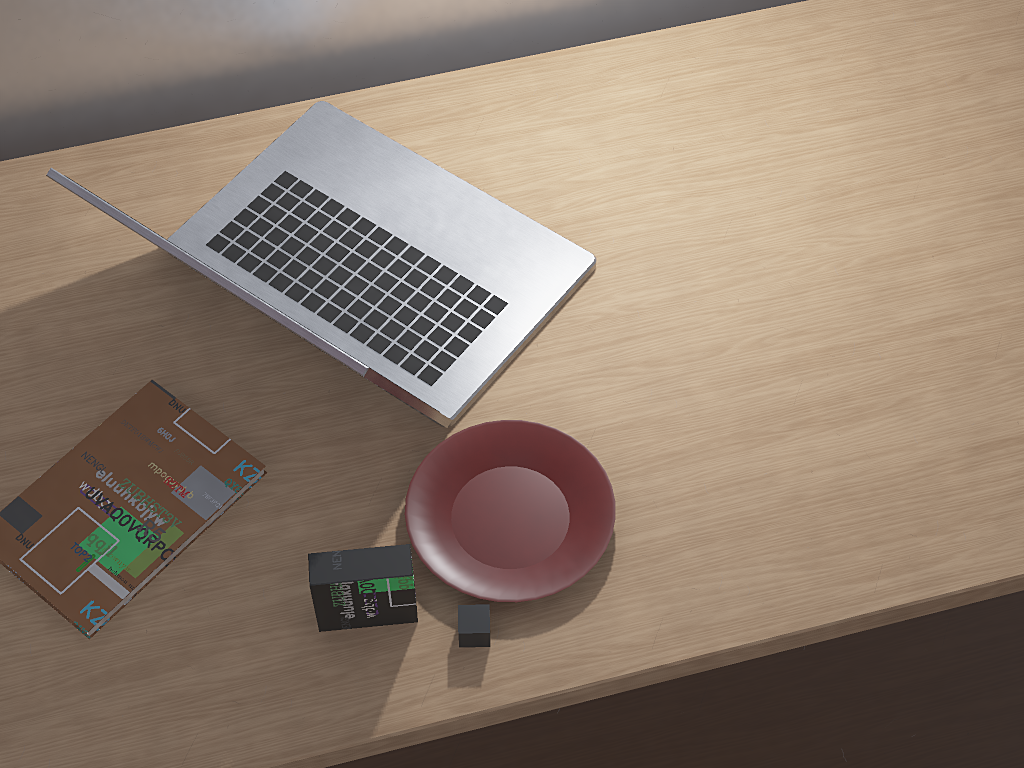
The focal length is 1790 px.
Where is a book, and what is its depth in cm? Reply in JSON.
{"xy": [122, 507], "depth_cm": 148.0}
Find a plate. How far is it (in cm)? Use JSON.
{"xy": [510, 511], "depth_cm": 148.4}
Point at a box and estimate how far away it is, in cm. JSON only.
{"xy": [363, 587], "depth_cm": 137.3}
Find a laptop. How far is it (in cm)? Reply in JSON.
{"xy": [377, 259], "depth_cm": 162.4}
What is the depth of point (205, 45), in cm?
170.9
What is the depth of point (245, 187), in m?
1.675
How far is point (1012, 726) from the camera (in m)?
2.293
